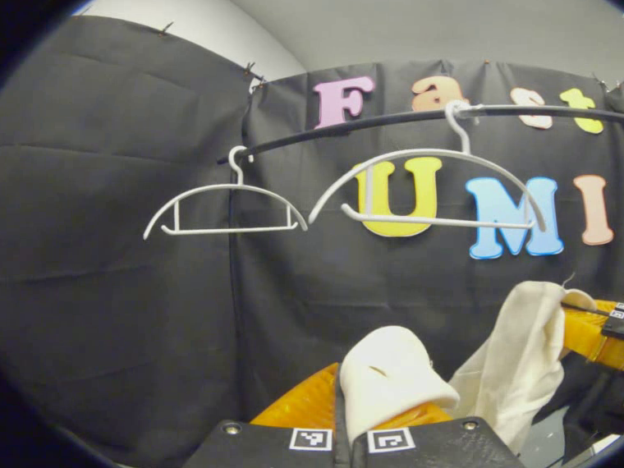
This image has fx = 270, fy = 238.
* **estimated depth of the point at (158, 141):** 0.74 metres.
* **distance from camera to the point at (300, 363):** 0.87 metres.
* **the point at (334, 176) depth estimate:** 0.88 metres.
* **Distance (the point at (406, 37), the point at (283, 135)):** 1.57 metres.
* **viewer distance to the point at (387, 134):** 0.82 metres.
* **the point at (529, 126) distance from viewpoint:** 0.60 metres.
